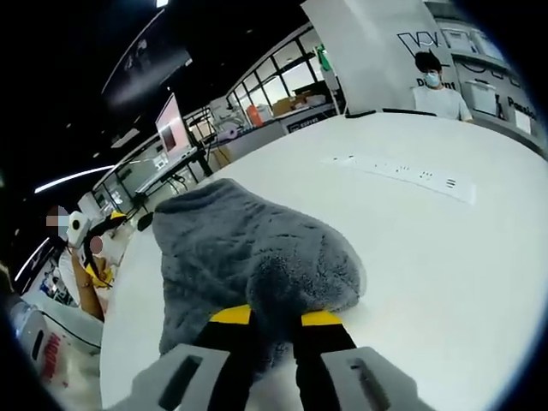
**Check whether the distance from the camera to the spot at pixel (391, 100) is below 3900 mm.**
yes

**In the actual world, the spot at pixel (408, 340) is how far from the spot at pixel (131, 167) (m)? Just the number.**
7.17

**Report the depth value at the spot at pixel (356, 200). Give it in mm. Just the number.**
208

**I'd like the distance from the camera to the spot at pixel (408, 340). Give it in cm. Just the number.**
7

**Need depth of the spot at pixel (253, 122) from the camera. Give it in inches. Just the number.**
82

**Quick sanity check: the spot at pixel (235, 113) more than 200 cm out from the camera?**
yes

